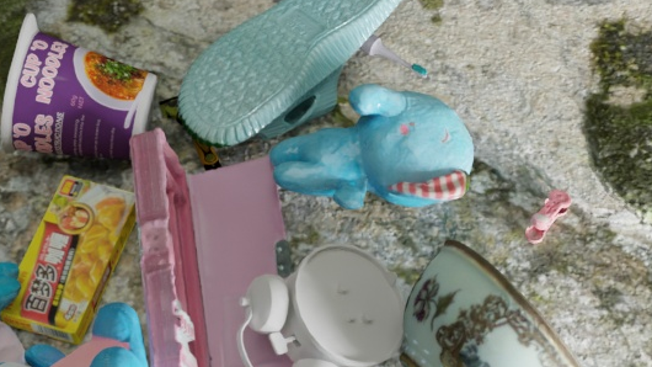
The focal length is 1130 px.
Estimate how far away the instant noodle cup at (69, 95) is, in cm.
105.0
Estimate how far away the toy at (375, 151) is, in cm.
100.3
